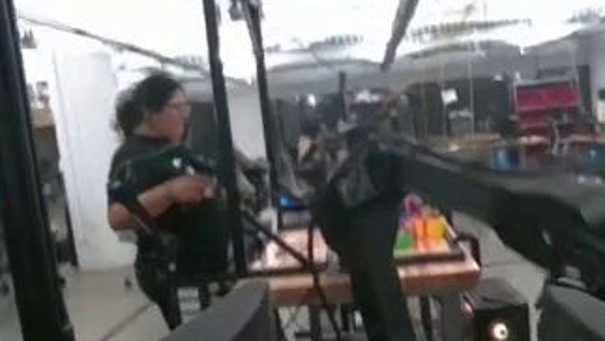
Input: The spot at (225, 246) is how far from the camera (m)? Return JSON.
Output: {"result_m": 2.22}
Input: The spot at (177, 272) is how far from the camera (m)? Return JSON.
Output: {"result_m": 2.14}
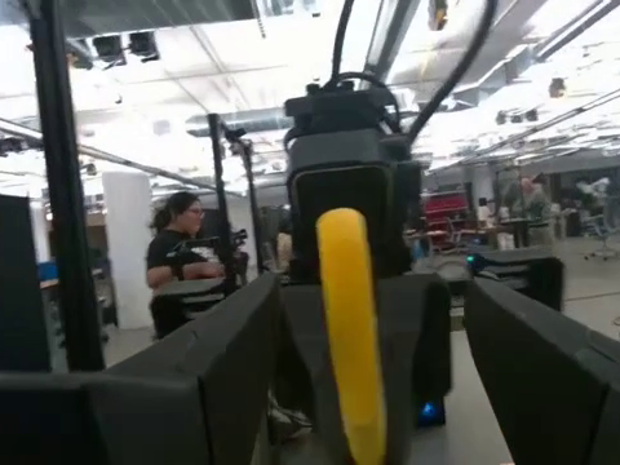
Input: The spot at (237, 327) is how far from the camera (m)? Return JSON.
Output: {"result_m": 0.08}
Input: The spot at (70, 92) is how far from the camera (m)? Return JSON.
Output: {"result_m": 0.60}
